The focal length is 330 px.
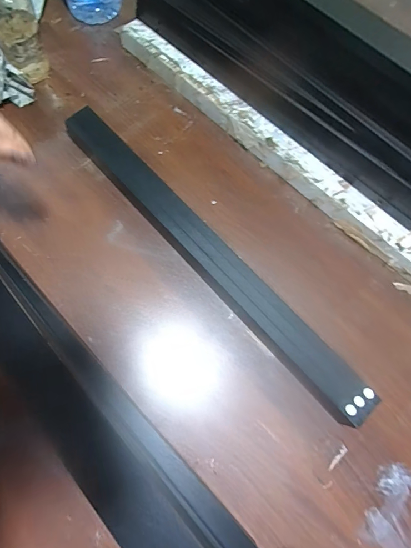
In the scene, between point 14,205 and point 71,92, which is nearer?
point 14,205

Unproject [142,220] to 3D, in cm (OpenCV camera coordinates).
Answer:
(-10.0, -8.4, 48.8)

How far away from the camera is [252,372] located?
0.46m

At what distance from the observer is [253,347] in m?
0.47

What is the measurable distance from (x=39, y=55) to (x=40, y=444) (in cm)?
57.4

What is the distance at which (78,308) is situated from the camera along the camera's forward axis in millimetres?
441

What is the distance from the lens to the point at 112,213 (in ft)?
1.58

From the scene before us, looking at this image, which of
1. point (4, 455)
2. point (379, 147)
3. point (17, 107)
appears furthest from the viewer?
point (17, 107)

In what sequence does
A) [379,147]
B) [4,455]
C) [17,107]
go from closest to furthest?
[4,455] < [379,147] < [17,107]

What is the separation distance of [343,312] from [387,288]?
0.08 m

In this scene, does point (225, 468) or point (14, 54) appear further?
point (14, 54)

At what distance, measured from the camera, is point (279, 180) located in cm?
54.2

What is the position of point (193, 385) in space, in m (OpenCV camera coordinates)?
(-0.023, 0.141, 0.444)

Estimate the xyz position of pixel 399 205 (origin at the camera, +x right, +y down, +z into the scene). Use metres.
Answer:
(0.243, -0.093, 0.475)

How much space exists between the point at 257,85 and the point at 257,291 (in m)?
0.30

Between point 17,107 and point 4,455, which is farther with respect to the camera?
point 17,107

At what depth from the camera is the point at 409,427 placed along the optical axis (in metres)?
0.47

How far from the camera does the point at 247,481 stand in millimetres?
421

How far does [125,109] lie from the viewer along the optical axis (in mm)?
529

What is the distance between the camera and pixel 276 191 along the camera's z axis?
53.8 centimetres

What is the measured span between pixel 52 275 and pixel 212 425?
29.0cm

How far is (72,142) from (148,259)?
240mm

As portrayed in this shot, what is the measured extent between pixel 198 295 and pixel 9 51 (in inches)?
19.35
